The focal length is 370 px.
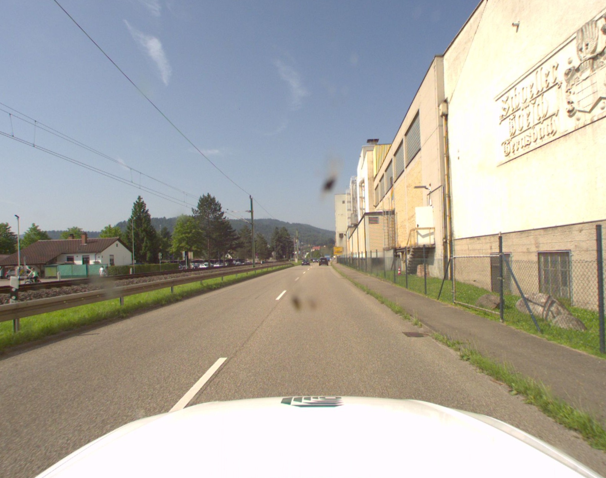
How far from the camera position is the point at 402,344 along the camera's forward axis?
658 cm

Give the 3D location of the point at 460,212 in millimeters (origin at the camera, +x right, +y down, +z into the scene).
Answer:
(7164, -1194, 16825)

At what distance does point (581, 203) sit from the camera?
9779 millimetres

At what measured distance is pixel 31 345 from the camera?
21.9ft

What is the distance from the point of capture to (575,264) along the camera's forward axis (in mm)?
9895

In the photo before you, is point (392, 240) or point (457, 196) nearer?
point (457, 196)

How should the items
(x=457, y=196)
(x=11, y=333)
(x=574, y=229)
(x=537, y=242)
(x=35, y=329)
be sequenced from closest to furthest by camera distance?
1. (x=11, y=333)
2. (x=35, y=329)
3. (x=574, y=229)
4. (x=537, y=242)
5. (x=457, y=196)

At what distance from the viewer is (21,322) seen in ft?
27.6

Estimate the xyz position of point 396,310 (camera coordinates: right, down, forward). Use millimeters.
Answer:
(2585, 1964, 10135)

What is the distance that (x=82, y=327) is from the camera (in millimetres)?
8286

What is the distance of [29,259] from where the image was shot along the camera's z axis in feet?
172

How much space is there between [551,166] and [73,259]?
197ft

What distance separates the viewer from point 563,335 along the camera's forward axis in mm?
6179

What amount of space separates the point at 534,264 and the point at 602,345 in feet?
24.3

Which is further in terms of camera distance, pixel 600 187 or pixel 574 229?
pixel 574 229

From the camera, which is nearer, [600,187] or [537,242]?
[600,187]

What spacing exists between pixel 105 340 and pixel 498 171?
13.6 meters

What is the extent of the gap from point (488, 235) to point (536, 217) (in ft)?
9.69

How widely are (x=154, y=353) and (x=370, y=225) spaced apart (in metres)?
27.7

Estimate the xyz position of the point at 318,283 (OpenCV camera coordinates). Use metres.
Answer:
(1.01, 2.79, 22.89)

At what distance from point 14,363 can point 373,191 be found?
45315 mm

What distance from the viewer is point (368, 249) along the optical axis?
3233 centimetres

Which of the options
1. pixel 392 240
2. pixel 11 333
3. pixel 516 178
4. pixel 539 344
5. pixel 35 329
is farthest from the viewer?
pixel 392 240
